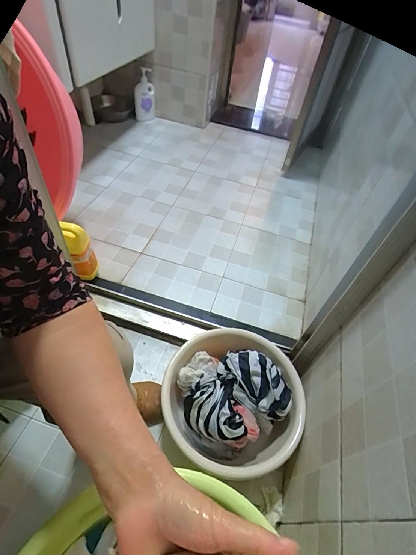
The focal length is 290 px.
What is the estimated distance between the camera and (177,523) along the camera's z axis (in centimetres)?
22.1

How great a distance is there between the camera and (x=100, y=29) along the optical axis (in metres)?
1.30

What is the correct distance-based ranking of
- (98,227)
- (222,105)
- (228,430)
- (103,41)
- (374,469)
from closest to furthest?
(374,469)
(228,430)
(98,227)
(103,41)
(222,105)

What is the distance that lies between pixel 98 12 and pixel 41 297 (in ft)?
5.20

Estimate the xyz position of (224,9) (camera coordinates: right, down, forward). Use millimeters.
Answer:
(89, -1464, 1605)

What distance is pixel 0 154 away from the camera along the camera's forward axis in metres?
0.21

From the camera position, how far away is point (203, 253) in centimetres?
104.8

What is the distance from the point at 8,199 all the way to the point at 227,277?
2.621 ft

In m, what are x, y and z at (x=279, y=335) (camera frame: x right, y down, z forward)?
(0.212, 0.173, 0.870)

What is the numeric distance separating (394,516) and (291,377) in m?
0.40

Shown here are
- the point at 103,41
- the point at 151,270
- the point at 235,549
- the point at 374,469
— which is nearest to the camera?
the point at 235,549

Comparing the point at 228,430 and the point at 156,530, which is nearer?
the point at 156,530

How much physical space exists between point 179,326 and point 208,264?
26.3 cm

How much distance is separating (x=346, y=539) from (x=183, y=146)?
5.316 feet

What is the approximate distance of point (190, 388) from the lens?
0.69m

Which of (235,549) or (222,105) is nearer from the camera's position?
(235,549)

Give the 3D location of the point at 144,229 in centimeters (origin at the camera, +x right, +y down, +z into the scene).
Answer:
(-23.8, -17.9, 110.5)

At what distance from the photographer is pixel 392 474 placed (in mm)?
323

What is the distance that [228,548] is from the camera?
8.26 inches

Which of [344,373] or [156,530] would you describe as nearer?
[156,530]

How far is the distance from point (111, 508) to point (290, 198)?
1.27 meters

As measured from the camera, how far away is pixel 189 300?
0.93 metres

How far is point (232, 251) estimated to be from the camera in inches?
41.68
